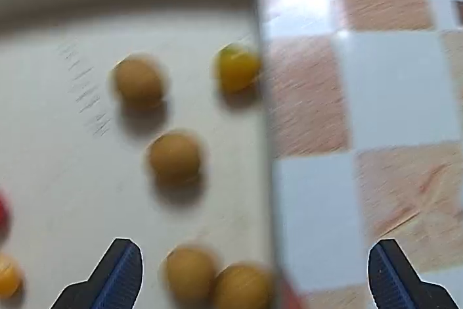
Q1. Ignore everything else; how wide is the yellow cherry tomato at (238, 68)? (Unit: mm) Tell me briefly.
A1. Maybe 21 mm.

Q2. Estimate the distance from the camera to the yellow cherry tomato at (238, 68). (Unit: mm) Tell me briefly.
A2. Close to 191 mm.

